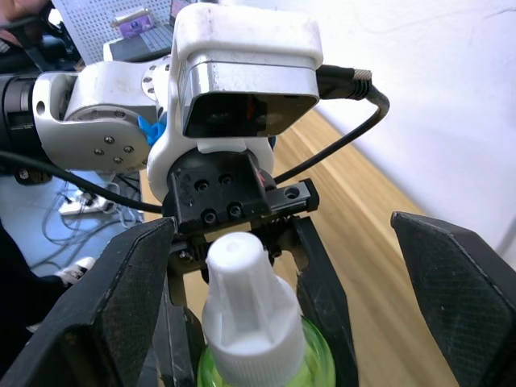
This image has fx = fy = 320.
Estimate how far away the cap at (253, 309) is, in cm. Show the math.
Physical span: about 2.9 cm
Opposite edges: (203, 309), (299, 309)
Apparent span = 299 - 203 = 96 px
Depth = focal length * physical span / apparent span = 320 * 2.9 / 96 = 9.7 cm
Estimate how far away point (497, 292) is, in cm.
6.0
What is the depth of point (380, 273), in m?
0.31
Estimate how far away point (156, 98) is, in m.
0.18
